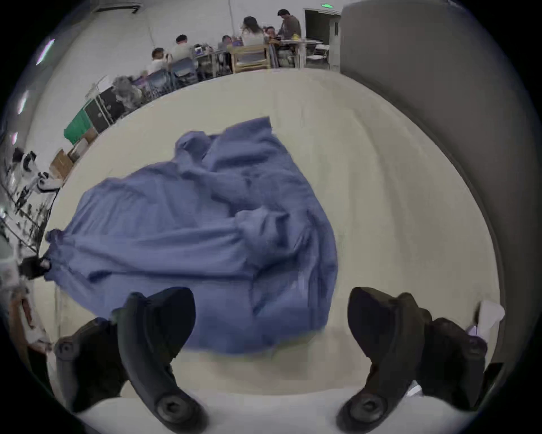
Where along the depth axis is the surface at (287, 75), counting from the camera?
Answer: Around 42.3 cm
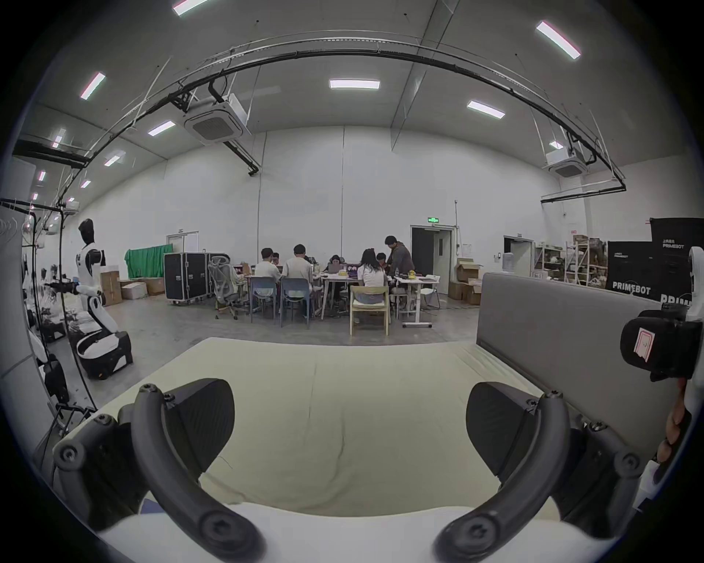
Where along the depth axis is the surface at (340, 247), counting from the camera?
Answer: Around 595.7 cm
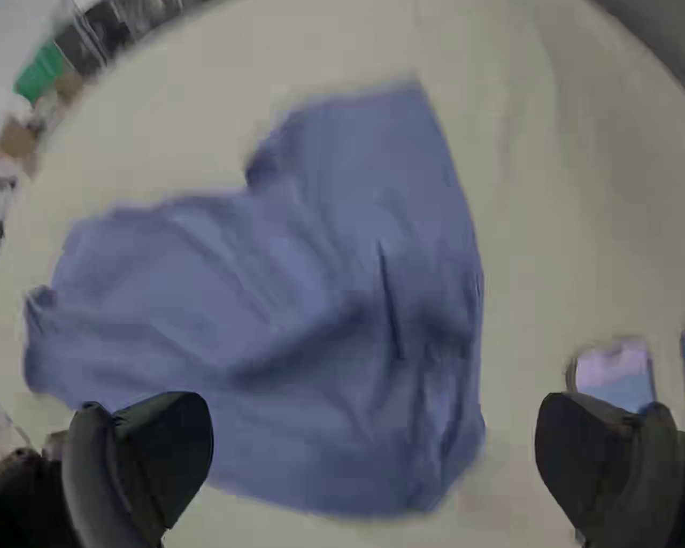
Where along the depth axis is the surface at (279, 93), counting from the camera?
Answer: Around 44.5 cm
